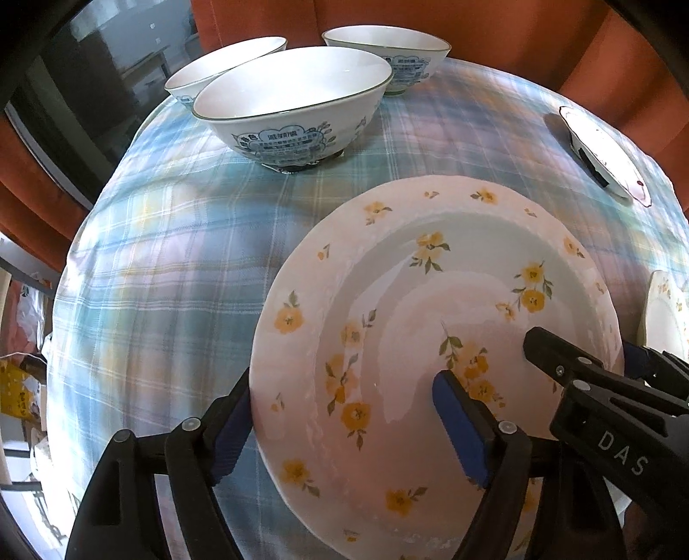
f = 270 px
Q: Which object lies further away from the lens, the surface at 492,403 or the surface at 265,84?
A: surface at 265,84
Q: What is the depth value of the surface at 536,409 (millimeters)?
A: 107
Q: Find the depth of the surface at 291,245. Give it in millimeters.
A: 148
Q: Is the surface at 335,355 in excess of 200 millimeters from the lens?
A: no
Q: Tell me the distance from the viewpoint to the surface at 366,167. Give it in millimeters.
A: 171
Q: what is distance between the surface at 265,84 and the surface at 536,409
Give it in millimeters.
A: 278
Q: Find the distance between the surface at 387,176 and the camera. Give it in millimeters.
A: 168
